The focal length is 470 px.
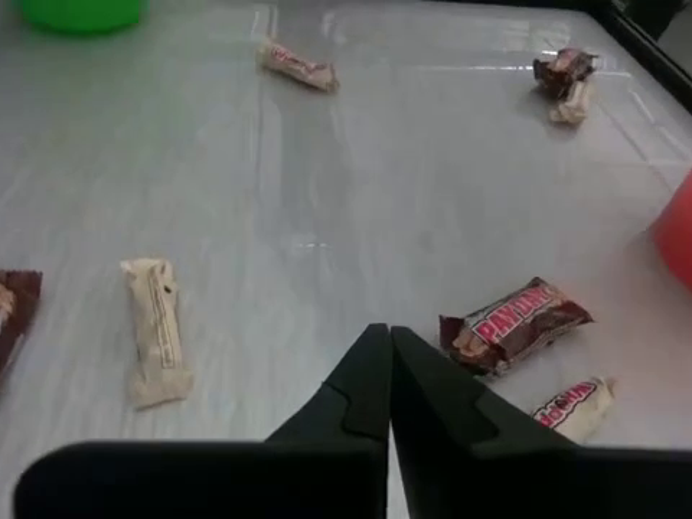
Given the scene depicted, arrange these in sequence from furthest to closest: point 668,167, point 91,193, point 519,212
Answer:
point 668,167, point 519,212, point 91,193

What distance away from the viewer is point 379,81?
1.370 feet

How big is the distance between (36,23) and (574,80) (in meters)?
0.470

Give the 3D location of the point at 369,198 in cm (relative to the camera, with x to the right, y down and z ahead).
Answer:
(1.6, -4.1, 31.9)

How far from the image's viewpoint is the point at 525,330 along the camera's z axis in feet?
0.777

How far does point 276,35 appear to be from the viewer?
1.465ft

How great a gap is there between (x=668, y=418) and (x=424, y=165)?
0.216 m

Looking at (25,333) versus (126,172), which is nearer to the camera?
(25,333)

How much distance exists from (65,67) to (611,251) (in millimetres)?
435

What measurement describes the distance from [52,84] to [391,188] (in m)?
0.273

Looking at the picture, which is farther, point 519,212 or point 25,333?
point 519,212

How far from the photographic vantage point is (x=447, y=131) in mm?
379

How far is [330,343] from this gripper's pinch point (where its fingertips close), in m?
0.141

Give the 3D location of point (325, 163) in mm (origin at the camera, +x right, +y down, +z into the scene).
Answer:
(-15, -68, 336)

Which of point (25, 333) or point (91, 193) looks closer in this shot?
point (25, 333)

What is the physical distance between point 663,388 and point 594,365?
3.8 cm

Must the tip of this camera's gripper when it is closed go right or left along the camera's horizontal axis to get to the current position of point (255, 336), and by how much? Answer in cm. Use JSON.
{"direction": "left", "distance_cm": 5.7}

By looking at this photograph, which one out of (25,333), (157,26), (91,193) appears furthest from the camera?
(157,26)

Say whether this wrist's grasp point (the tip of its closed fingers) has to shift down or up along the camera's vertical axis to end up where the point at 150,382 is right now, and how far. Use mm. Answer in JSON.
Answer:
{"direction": "down", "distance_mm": 37}

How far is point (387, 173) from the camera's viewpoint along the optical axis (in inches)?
13.29

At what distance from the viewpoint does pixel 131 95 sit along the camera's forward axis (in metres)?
0.361

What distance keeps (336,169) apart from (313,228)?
61 mm

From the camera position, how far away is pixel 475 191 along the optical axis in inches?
13.29

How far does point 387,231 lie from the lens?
0.992ft

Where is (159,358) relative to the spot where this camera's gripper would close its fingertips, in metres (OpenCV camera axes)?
(-0.096, 0.026, 0.105)

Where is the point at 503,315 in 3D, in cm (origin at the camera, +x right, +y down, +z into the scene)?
(8.1, 2.8, 24.0)

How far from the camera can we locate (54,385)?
0.216 metres
